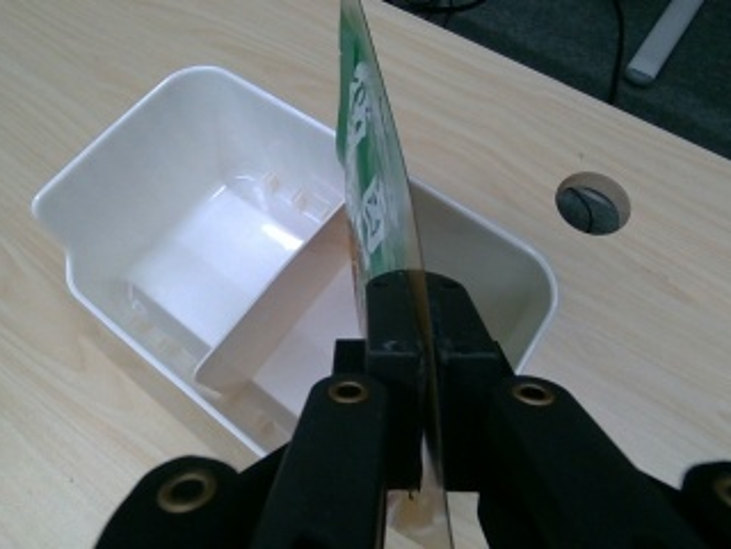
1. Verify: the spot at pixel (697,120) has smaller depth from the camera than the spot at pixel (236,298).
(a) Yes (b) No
(b) No
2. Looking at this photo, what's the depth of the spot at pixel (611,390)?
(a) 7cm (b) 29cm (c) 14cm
(b) 29cm
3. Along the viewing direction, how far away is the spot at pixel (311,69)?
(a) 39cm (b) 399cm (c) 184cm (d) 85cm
(a) 39cm
